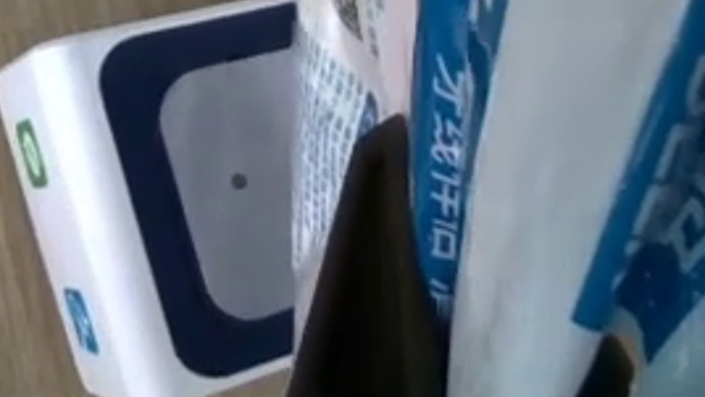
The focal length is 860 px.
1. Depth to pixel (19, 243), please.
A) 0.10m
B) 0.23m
B)
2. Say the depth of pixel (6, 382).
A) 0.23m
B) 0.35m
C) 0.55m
A)
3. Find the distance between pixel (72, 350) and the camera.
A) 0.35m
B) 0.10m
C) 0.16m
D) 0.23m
D)
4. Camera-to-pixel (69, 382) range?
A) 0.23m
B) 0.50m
A)
